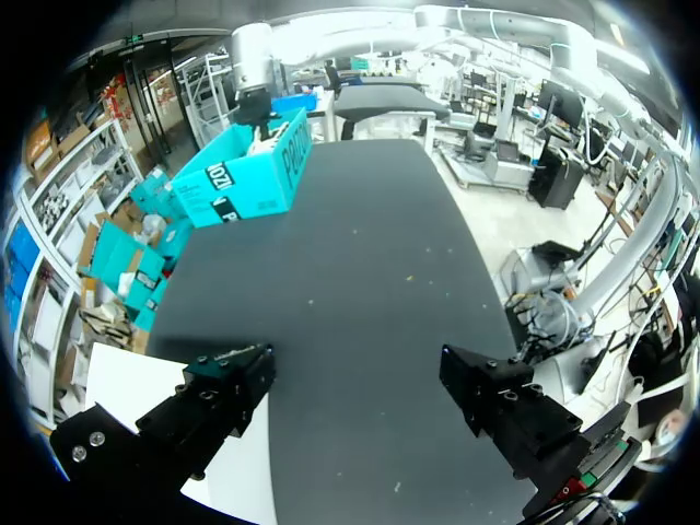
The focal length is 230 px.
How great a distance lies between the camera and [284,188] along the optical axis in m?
0.471

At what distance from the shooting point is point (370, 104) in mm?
1158

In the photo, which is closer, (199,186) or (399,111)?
(199,186)

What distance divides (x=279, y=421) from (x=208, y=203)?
483 mm

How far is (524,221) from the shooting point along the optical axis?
4.896ft

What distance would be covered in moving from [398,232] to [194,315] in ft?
1.417

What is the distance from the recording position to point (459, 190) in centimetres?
172.4

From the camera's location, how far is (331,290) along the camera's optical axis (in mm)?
374

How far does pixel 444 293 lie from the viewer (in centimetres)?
35.6

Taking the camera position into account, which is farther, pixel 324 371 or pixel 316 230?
pixel 316 230

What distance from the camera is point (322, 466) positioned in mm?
212

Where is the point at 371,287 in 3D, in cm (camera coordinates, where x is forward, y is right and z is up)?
(37.3, 2.3, -3.0)

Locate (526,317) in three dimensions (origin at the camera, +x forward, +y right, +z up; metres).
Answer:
(0.876, 0.815, -0.235)

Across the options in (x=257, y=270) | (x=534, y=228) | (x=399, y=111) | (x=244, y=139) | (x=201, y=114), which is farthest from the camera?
(x=201, y=114)

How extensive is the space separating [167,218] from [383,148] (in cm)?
196.6

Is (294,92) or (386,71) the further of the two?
(386,71)

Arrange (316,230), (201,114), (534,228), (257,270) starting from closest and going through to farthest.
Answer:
(257,270) < (316,230) < (534,228) < (201,114)

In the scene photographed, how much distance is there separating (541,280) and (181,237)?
7.365ft

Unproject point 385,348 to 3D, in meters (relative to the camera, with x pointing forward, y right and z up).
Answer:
(0.310, 0.040, -0.112)

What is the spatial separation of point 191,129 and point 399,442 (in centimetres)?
421.5

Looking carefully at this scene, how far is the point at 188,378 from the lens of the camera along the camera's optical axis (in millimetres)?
61

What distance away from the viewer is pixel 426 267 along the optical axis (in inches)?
15.34

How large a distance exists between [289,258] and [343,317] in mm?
161
